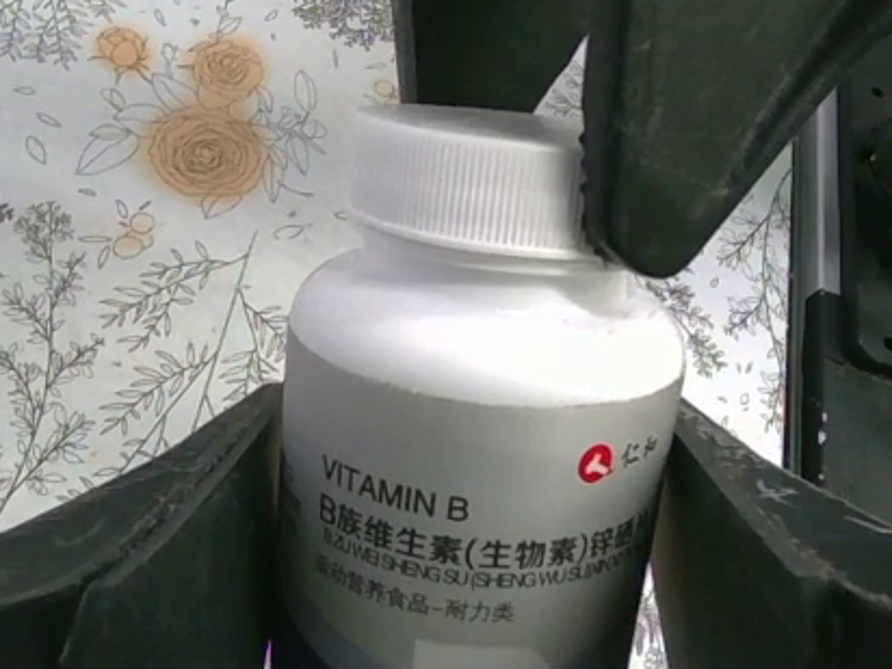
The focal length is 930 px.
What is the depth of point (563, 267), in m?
0.100
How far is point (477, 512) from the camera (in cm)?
10.0
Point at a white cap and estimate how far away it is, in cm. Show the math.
Location: (464, 182)
Edge pixels: (350, 167), (579, 190)
Size in the image = √((579 - 350)² + (190 - 167)²) = 230 px
Physical size ≈ 2.6 cm
Depth = focal length · physical size / size in the image = 930 · 2.6 / 230 = 10.5 cm
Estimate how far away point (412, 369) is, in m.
0.097
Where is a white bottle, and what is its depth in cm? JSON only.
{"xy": [483, 373], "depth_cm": 9.7}
